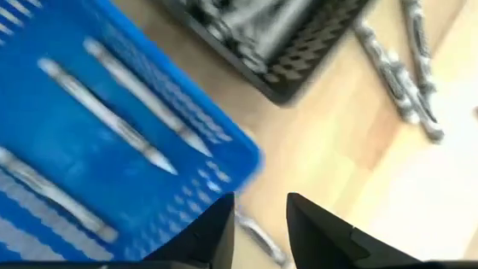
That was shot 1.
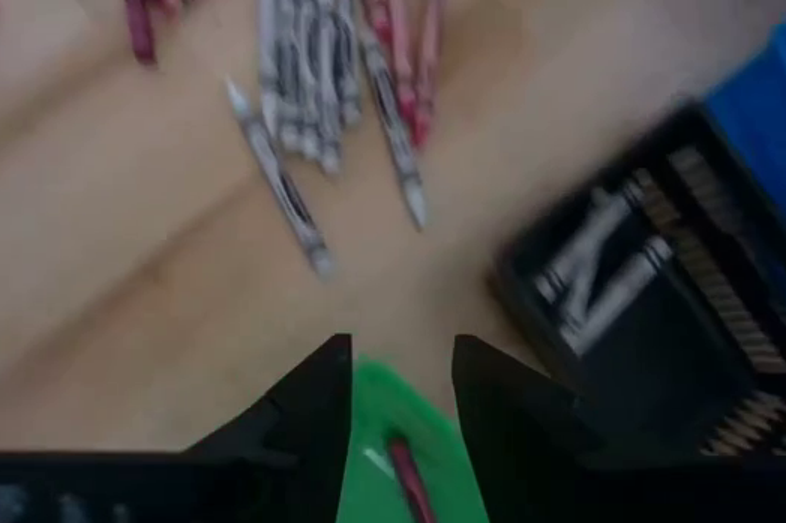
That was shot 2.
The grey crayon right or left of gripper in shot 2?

left

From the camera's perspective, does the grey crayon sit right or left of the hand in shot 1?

right

